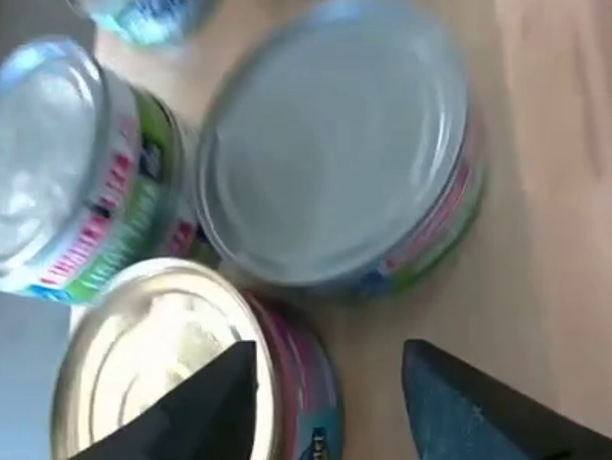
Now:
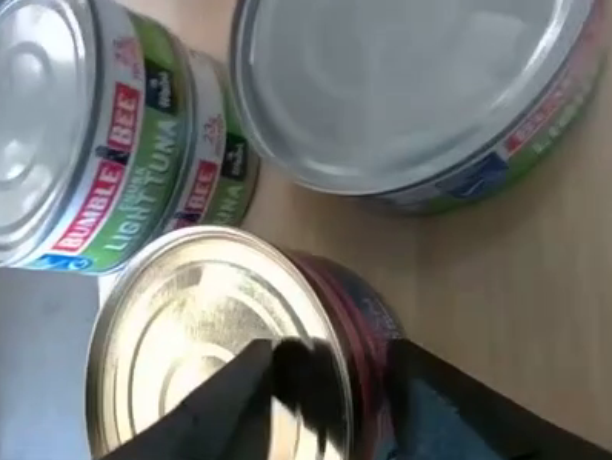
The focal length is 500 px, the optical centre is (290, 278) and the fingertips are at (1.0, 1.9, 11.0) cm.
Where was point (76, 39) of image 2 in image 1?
[86, 108]
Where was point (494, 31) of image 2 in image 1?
[404, 155]
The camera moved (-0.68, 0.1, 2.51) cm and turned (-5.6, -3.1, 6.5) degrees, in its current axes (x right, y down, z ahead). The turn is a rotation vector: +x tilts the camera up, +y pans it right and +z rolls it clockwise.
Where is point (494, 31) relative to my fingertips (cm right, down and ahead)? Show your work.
Same point in image 1: (404, 155)
Lens distortion: small
Without the rotation = (404, 155) rotated by (5.6, 3.1, -6.5) degrees = (419, 85)
Disparity in x = 419 - 494 = -75 px
Pixels from centre = 419 - 290 = 129 px
Depth = (focal length × move right - pixels from centre × move ahead) / disparity = (500 × (-0.68) - 129 × 2.51) / (-75) = (-340 - 323.79) / (-75) = -663.79 / (-75) = 8.9 cm
Right of the camera = (x - centre x) × depth / focal length = (494 - 290) × 8.9 / 500 = 3.6 cm
Down from the camera = (y - centre y) × depth / focal length = (31 - 278) × 8.9 / 500 = -4.4 cm
From the fingertips = (right, down, depth) - fingertips = (3.6, -4.4, 8.9) - (1.0, 1.9, 11.0) = (2.6, -6.3, -2.1) cm
Between the fingers? no
